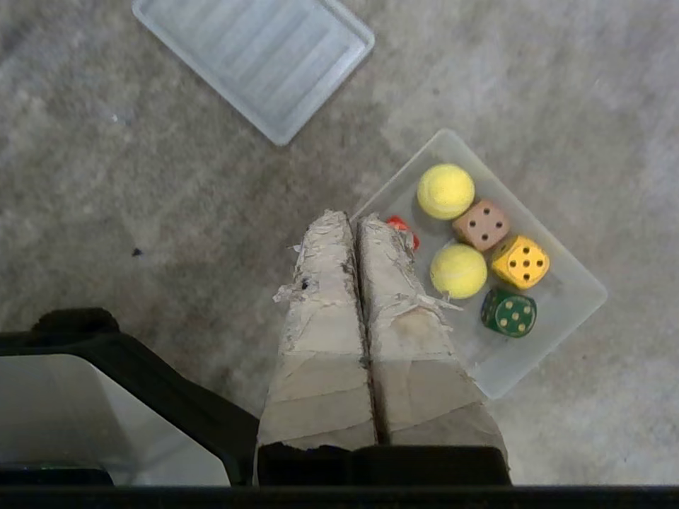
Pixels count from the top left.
* **camera depth of the spot at 450,240:** 22.9 in.
* **the spot at 451,139 z distance from camera:** 20.5 in.
* **viewer distance to the spot at 212,54:** 22.9 in.
* **measured depth of the spot at 523,388:** 23.6 in.
* **the spot at 523,388 to the spot at 450,240 straight line:** 8.5 in.
